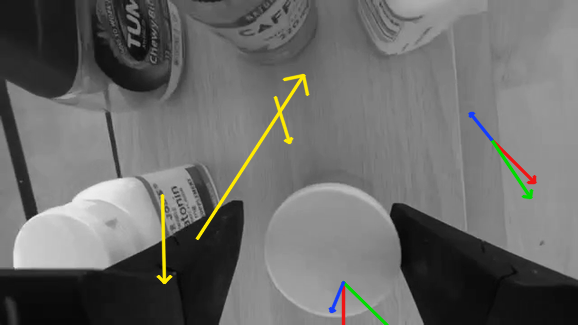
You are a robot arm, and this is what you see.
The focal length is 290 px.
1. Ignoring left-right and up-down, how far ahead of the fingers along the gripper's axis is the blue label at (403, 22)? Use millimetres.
20
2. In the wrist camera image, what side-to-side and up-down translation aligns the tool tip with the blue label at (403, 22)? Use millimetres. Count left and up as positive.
[-30, 68]
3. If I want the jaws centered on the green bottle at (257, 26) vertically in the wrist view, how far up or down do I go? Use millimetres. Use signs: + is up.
67
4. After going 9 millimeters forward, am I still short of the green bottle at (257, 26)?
Yes.
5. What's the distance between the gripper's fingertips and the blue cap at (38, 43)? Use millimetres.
113
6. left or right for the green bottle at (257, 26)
left
